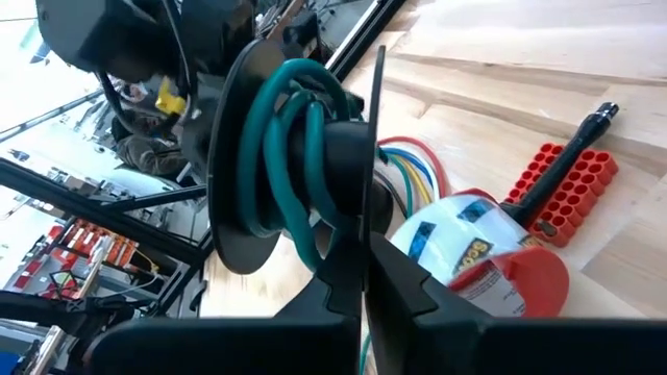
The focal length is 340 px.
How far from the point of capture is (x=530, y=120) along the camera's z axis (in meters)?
0.283

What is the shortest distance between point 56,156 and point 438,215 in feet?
18.165

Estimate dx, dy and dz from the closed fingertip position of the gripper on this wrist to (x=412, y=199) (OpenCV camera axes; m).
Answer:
(0.070, -0.004, 0.231)

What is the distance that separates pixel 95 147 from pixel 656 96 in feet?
18.141

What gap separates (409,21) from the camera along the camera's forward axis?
0.592 metres

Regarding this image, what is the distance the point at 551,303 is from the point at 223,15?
26.7 centimetres

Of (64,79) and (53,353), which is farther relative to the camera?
(64,79)

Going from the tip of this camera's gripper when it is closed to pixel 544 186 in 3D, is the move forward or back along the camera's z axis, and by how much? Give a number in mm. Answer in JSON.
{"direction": "forward", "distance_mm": 110}

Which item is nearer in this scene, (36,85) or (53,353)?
(53,353)

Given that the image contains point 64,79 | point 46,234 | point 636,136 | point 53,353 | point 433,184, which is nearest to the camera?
point 636,136

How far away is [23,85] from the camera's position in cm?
398.9

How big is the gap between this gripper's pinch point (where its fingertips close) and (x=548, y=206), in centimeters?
16.9

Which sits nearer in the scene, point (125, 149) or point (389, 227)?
point (389, 227)

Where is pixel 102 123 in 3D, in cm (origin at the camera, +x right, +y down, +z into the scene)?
(-313.4, -83.6, 456.6)

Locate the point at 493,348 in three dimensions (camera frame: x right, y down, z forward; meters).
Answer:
(0.018, 0.018, 0.037)

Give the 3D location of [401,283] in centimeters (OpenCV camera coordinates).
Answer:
(1.4, 2.0, 6.9)

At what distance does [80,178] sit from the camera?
4498 mm

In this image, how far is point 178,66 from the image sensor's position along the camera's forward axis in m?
0.263

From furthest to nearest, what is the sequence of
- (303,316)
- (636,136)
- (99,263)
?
(99,263) > (636,136) > (303,316)

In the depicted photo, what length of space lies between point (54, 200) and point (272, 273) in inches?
18.04

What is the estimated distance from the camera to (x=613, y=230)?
19.6cm

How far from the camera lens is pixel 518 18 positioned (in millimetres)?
368

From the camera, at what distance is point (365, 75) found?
0.618 m

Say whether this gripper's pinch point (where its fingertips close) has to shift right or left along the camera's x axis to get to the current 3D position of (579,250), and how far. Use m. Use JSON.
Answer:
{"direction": "right", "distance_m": 0.140}

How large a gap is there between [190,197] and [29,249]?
4.384m

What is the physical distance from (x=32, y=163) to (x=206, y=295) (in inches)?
200.17

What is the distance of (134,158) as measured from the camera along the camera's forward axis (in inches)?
104.12
